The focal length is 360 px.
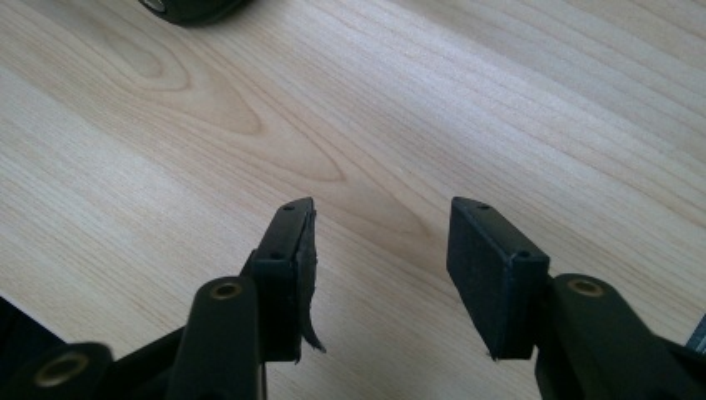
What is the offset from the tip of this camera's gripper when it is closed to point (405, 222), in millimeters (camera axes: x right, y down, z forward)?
(12, 2, 30)

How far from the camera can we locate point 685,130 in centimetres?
13.6

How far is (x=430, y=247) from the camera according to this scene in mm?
141

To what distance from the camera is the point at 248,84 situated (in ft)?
0.49

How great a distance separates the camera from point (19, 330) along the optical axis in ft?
0.51

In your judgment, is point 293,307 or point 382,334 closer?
point 293,307

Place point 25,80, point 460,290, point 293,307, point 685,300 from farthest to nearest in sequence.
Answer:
1. point 25,80
2. point 685,300
3. point 460,290
4. point 293,307

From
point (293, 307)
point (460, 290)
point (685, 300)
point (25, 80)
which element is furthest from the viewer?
point (25, 80)

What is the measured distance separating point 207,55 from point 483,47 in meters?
0.11

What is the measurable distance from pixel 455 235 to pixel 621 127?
95 millimetres

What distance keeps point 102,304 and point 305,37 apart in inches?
5.47

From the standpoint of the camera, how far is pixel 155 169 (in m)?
0.15

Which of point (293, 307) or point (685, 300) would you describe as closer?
point (293, 307)

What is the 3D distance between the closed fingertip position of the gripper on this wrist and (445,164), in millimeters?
46

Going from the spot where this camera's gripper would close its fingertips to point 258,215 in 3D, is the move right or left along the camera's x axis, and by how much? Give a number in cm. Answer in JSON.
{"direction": "left", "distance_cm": 4.7}

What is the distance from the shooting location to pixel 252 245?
146mm

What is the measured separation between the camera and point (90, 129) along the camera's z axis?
153mm

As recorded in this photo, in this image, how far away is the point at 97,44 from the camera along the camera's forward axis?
154mm

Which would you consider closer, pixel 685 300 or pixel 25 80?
pixel 685 300

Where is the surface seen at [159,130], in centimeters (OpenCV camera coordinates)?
(-8.1, -2.9, 15.1)

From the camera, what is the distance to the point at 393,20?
14.6cm

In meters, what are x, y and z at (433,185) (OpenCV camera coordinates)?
(0.032, -0.005, 0.142)

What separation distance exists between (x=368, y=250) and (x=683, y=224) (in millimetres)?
119

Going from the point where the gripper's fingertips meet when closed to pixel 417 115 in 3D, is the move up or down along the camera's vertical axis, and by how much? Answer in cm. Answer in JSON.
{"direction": "up", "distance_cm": 4.0}

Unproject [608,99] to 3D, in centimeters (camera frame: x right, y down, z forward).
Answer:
(9.9, -3.9, 13.9)

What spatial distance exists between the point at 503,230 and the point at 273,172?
9.5 cm

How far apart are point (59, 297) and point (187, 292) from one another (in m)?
0.06
